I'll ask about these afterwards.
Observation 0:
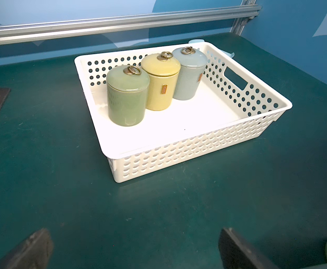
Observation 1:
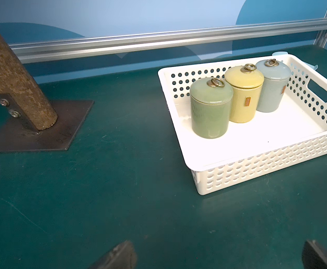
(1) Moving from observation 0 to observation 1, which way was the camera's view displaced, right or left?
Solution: Left.
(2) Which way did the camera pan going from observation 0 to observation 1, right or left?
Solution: Left.
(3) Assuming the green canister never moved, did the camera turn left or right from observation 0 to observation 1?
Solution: Left.
